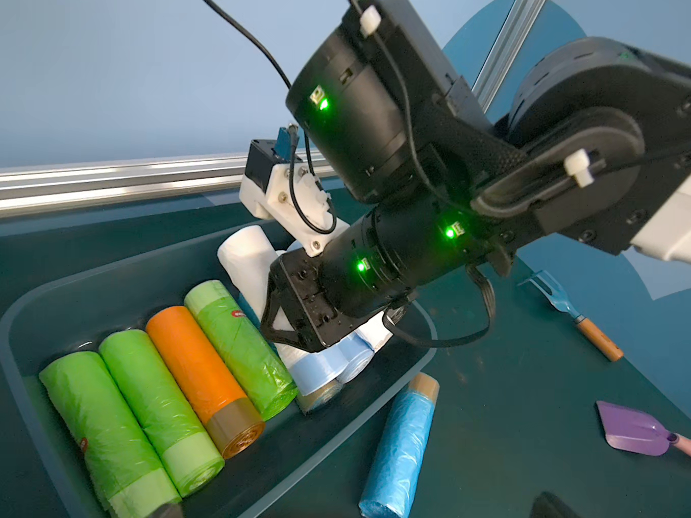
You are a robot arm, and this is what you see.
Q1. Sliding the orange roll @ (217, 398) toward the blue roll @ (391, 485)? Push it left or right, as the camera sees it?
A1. Right.

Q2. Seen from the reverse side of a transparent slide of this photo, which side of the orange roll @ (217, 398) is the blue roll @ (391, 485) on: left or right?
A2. Left.

